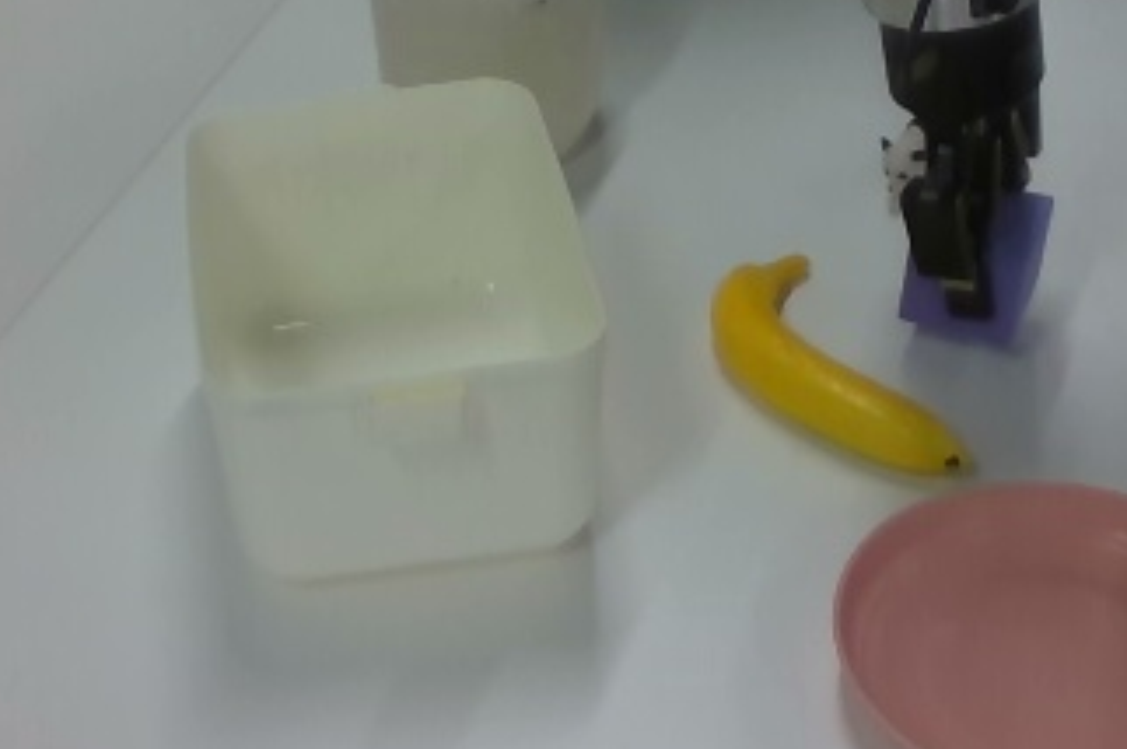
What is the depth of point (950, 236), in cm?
102.5
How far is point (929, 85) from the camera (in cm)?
101.2
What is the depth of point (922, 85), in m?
1.015
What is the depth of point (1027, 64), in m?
1.007
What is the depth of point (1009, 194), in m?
1.110
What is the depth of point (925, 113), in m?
1.024
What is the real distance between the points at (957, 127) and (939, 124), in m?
0.008
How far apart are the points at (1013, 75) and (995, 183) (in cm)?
6.4
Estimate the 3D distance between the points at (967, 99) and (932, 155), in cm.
3.6
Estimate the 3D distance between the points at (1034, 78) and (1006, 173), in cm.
10.1
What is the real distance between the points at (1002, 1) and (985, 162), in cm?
10.6
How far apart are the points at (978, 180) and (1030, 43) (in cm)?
7.4
